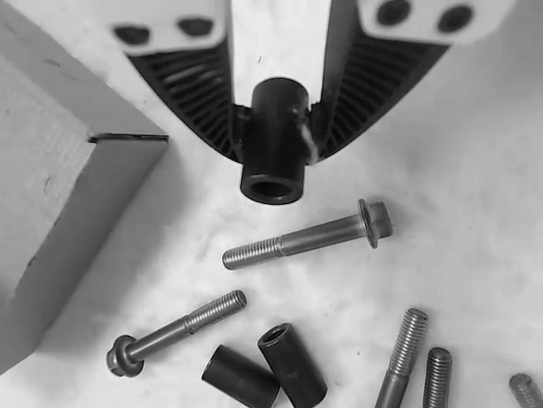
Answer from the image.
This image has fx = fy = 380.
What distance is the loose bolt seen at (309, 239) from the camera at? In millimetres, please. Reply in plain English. Approximately 162 mm.
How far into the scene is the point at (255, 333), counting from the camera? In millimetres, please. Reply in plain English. That's 186 mm.
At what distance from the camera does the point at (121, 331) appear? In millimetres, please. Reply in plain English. About 204 mm.
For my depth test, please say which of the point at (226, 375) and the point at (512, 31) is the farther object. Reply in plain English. It's the point at (226, 375).
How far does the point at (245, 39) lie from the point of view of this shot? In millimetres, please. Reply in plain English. About 164 mm.
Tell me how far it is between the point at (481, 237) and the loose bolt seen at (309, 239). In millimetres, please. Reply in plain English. I'd say 70 mm.
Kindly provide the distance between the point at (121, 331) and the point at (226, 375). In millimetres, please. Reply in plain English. About 67 mm.
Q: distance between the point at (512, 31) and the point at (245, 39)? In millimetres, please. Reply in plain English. Close to 103 mm.
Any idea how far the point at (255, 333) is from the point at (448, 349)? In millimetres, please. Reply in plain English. Around 86 mm.
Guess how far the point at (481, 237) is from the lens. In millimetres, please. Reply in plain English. Looks like 157 mm.
